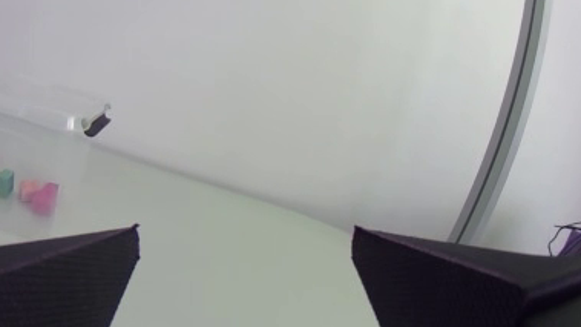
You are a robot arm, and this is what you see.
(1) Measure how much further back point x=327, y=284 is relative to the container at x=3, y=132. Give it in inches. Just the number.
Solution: 9.4
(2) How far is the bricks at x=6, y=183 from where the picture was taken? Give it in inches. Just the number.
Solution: 12.8
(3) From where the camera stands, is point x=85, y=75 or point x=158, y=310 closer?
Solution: point x=158, y=310
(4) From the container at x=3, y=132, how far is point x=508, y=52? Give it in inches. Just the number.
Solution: 45.3
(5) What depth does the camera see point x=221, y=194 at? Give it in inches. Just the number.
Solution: 30.1
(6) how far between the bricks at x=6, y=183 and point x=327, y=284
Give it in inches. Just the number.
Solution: 19.5
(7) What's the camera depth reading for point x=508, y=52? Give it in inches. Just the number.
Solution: 33.1
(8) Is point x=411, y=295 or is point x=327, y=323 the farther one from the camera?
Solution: point x=327, y=323
